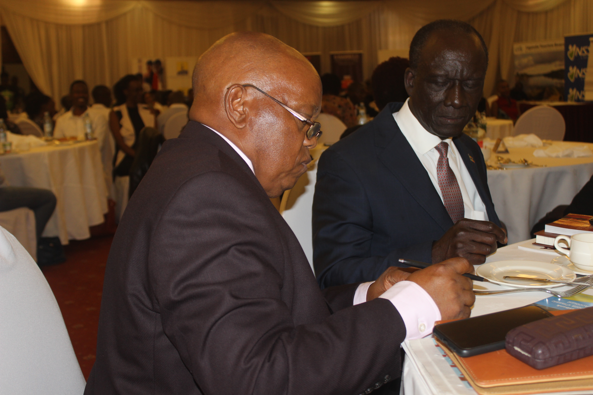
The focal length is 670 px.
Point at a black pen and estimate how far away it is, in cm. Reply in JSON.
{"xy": [425, 266], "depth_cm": 112.3}
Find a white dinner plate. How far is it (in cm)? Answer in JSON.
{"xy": [525, 272], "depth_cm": 109.4}
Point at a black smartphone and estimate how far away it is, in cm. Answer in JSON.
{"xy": [485, 330], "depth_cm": 84.1}
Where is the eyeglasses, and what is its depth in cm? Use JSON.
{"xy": [312, 125], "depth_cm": 100.4}
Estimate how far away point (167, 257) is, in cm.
81.4
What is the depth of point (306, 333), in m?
0.835
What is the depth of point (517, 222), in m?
2.324
